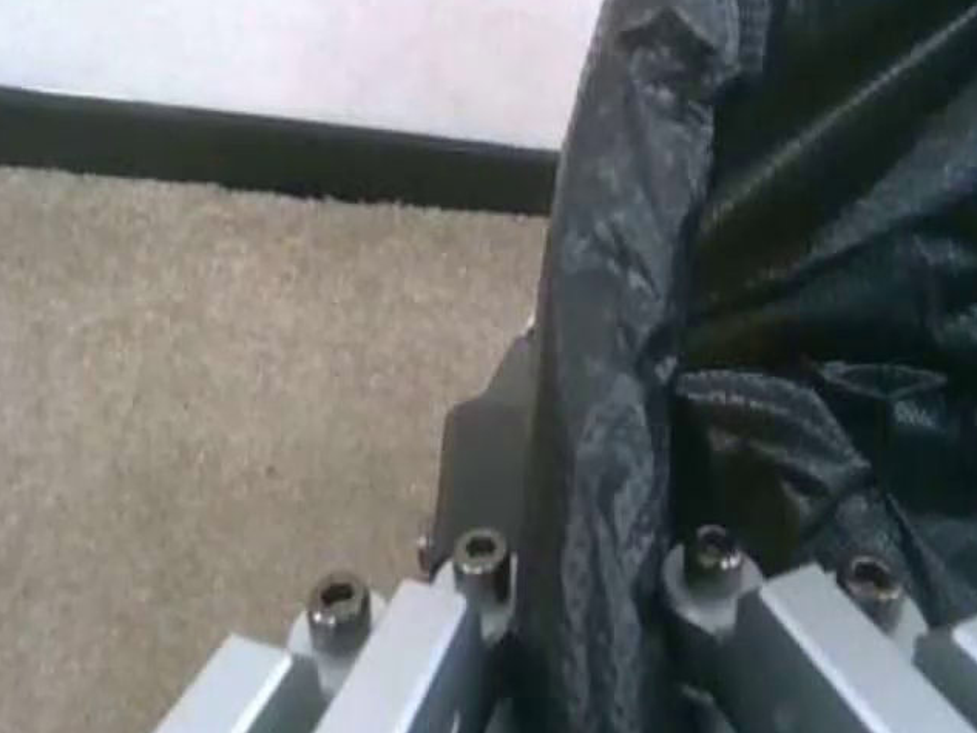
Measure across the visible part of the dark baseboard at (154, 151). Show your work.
True size ≈ 5.3 cm
Edges: (152, 177), (159, 105)
Size in pixels = √((159 - 152)² + (177 - 105)²) = 72 px
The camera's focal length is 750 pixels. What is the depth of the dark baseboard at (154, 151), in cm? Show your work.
Distance from the camera = focal length × true size / size in pixels = 750 × 5.3 / 72 = 55.2 cm
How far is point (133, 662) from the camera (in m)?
0.427
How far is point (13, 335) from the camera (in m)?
0.507
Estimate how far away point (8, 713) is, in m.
0.401
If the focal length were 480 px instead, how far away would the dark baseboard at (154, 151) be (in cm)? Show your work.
Distance from the camera = focal length × true size / size in pixels = 480 × 5.3 / 72 = 35.3 cm
